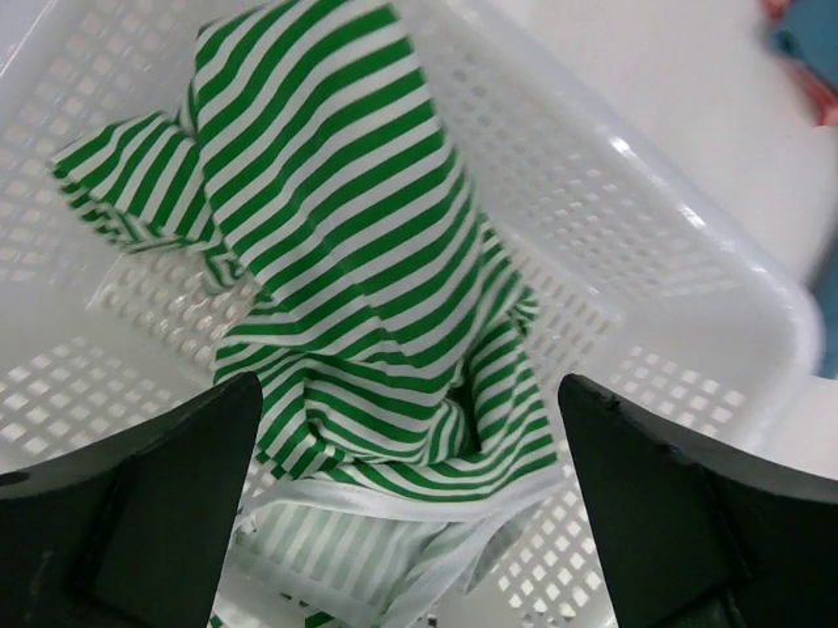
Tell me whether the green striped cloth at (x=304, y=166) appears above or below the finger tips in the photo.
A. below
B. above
B

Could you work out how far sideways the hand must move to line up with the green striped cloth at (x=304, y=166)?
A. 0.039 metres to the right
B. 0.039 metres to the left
B

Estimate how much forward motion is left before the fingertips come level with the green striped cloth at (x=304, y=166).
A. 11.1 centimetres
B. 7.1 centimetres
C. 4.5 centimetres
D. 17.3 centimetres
B

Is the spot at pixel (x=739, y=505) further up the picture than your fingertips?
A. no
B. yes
A

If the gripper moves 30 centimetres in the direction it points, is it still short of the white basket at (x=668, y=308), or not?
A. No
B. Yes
A

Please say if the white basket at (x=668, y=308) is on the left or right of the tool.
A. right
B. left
A

